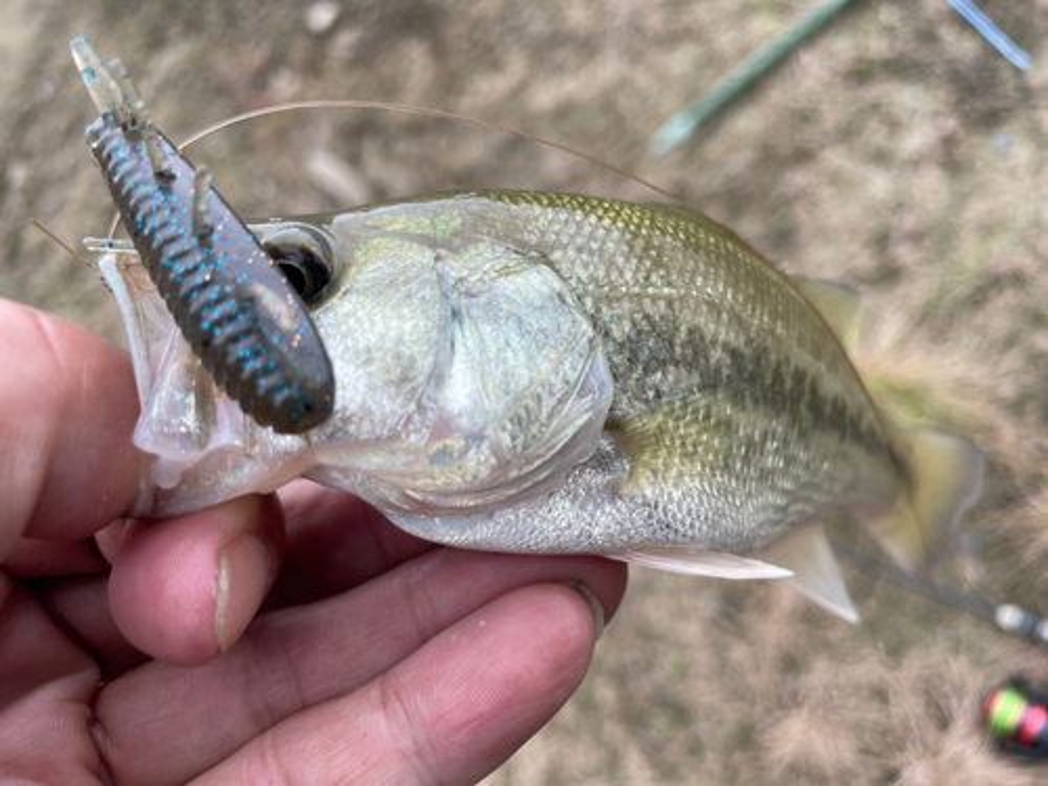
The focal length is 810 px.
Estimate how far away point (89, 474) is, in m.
0.125
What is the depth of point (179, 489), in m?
0.124
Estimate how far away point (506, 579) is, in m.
0.156
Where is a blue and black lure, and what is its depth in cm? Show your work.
Pixel: (206, 265)
Opposite edges: (72, 47), (311, 428)
Size in pixels = √((311 - 72)² + (428 - 47)²) = 450 px
Physical size ≈ 5.7 cm
Depth = focal length × physical size / size in pixels = 810 × 5.7 / 450 = 10.3 cm
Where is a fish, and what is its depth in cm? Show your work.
Pixel: (558, 393)
Opposite edges: (131, 330), (979, 455)
Size in pixels = √((979 - 131)² + (455 - 330)²) = 857 px
Physical size ≈ 14.2 cm
Depth = focal length × physical size / size in pixels = 810 × 14.2 / 857 = 13.4 cm
